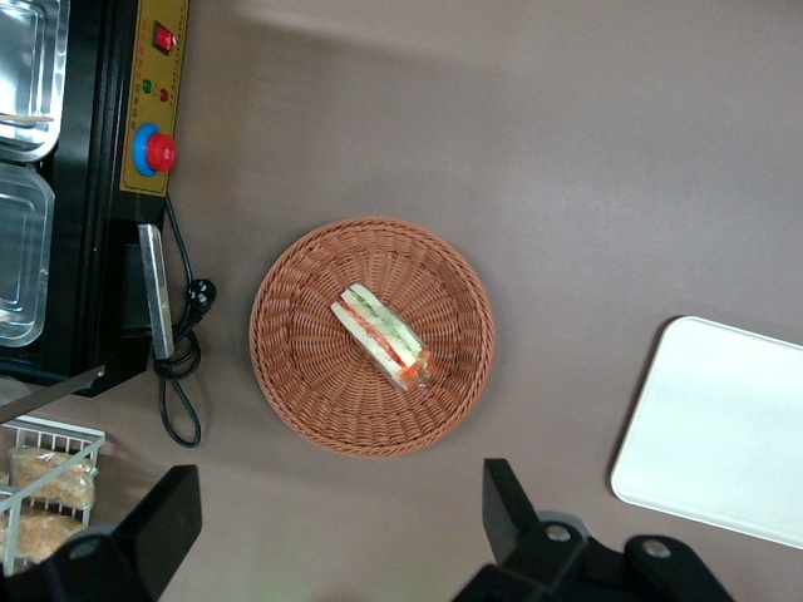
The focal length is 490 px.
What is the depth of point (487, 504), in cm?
14.6
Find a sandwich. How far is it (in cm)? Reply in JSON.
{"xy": [383, 337], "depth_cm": 57.3}
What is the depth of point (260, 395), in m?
0.650
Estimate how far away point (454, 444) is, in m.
0.654
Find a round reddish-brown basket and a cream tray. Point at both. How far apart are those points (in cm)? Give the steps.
Round reddish-brown basket: pixel (315, 376), depth ~ 62.5 cm
Cream tray: pixel (728, 439), depth ~ 64.3 cm
Difference across the image ~ 55.2 cm
Depth difference = 64.3 - 62.5 = 1.8 cm
Total distance = sqrt(difference across the image**2 + depth difference**2) = sqrt(55.2**2 + 1.8**2) = 55.2 cm
